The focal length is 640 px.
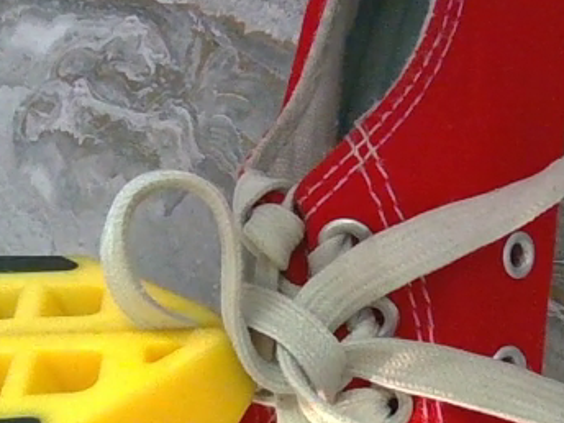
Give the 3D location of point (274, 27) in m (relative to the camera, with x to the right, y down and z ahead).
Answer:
(-0.002, -0.058, 0.209)

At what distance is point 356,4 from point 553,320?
82mm

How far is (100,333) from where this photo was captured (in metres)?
0.109

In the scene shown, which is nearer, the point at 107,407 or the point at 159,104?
the point at 107,407

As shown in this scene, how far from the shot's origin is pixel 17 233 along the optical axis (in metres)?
0.258

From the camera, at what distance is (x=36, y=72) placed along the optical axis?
0.274m

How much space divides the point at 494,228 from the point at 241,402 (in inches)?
2.11

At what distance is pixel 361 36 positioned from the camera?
4.99 inches

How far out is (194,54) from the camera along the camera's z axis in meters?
0.226

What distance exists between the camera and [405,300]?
4.11 inches

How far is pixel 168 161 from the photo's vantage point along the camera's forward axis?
0.222 metres

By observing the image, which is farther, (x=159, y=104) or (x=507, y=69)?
(x=159, y=104)

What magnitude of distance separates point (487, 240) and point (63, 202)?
0.184m

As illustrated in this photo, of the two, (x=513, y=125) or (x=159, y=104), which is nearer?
(x=513, y=125)

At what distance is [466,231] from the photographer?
101mm

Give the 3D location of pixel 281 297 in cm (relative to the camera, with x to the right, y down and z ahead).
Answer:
(0.0, 1.4, 10.7)

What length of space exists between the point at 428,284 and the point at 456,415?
0.075ft

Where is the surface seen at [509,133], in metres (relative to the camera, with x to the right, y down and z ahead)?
(0.040, -0.014, 0.110)

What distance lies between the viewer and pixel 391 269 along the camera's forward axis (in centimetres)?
10.2

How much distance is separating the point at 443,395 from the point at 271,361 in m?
0.030

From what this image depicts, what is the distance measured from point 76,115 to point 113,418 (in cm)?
18.1
